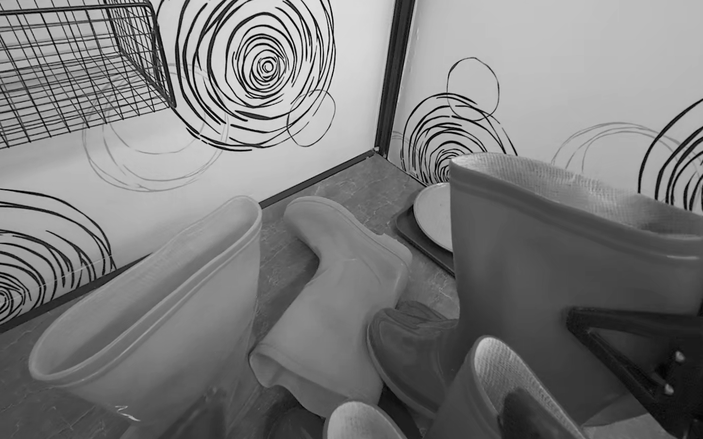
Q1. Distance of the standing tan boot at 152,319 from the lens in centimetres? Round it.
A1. Looks like 24 cm.

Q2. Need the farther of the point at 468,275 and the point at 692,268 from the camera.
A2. The point at 468,275 is farther.

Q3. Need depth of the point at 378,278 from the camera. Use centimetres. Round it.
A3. I'd estimate 53 cm.

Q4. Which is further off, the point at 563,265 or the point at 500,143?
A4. The point at 500,143 is more distant.

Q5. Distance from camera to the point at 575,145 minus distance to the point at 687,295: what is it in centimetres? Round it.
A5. It's 37 cm farther away.

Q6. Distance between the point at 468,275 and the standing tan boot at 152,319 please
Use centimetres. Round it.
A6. About 24 cm.

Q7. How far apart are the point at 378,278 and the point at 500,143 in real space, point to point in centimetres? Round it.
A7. 37 cm

